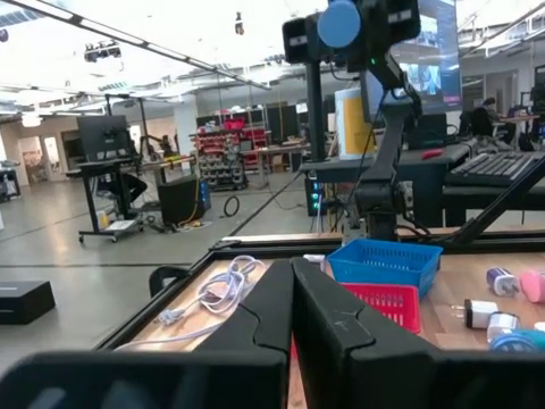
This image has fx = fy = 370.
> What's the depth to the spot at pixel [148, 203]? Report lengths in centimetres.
Somewhere near 467.5 centimetres.
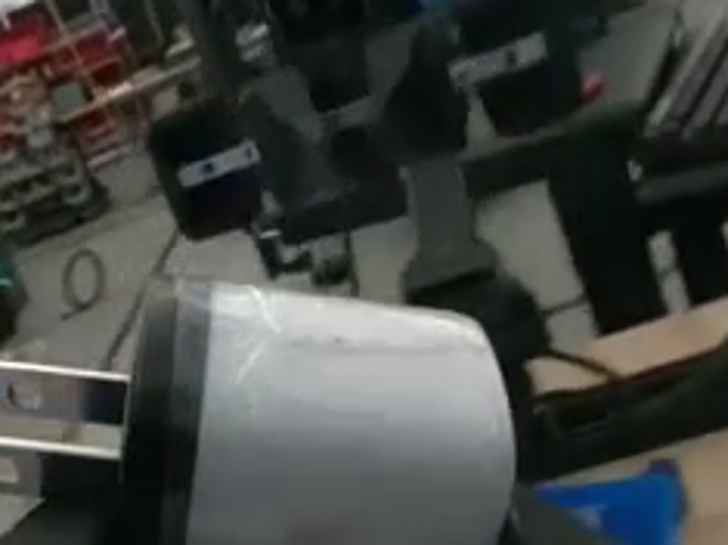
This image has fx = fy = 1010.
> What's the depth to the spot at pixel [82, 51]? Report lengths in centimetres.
Somewhere near 506.5 centimetres.
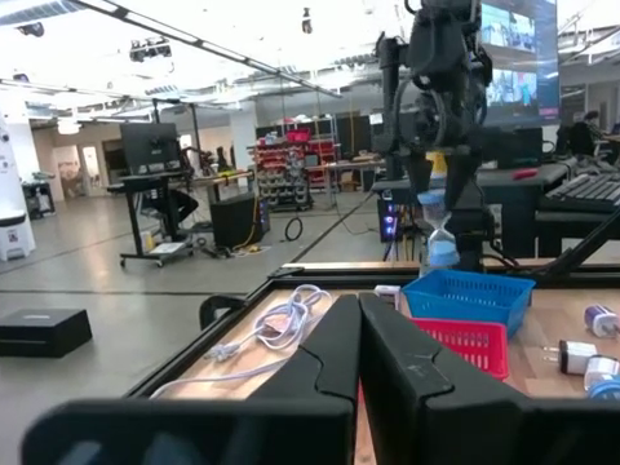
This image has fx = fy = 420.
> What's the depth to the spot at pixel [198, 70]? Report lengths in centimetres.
Somewhere near 509.8 centimetres.
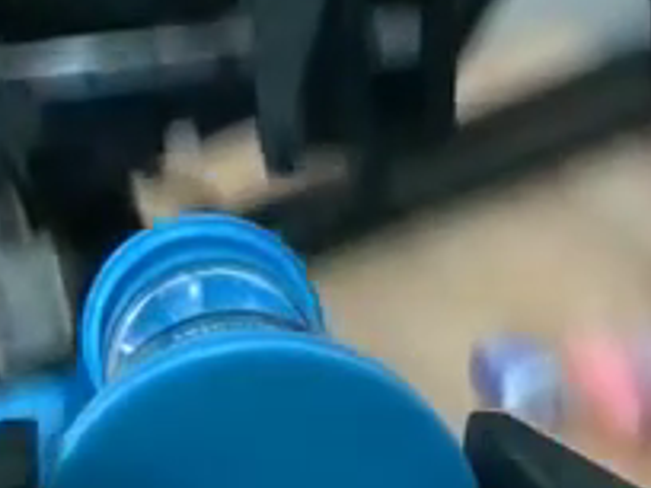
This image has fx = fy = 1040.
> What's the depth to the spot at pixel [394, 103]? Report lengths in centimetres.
Somewhere near 29.9 centimetres.
